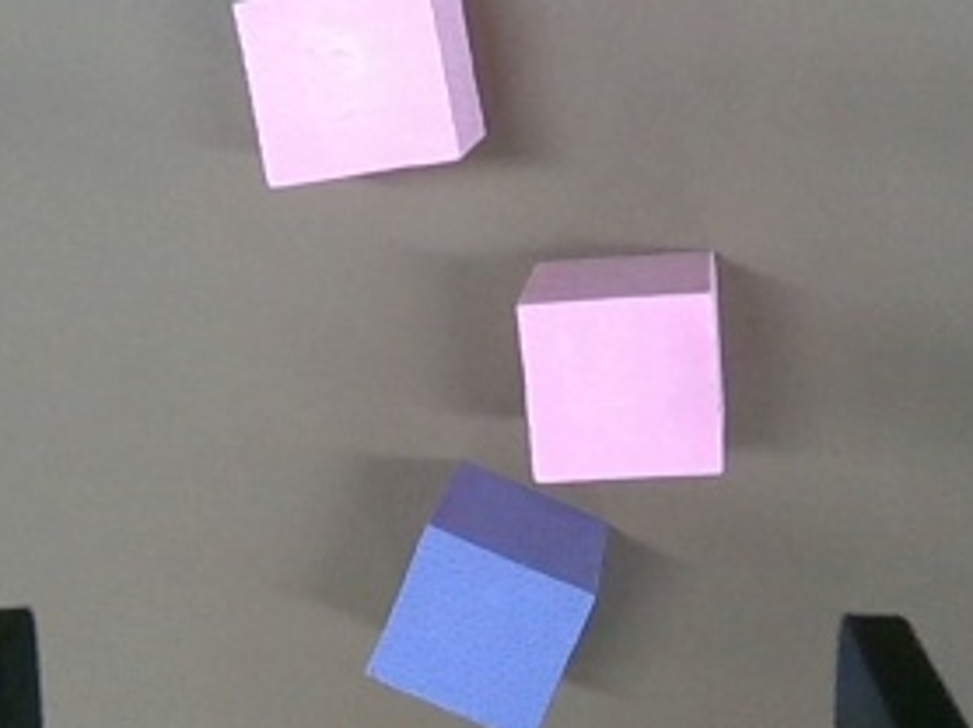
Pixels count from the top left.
### I need to know whether the pink cube at (x=617, y=330) is too wide for fingers that open to 5 in. Is it?
A: No
B: Yes
A

### As the camera sees it, how much left or right, up or down, and forward or back does the pink cube at (x=617, y=330) need to travel to get to the blue-purple block at (x=505, y=568)?
A: 1.4 in right, 3.2 in down and 0.7 in forward
B: 1.4 in left, 3.2 in down and 0.7 in forward
C: 1.4 in left, 3.2 in up and 0.7 in forward
D: 1.4 in right, 3.2 in up and 0.7 in forward
B

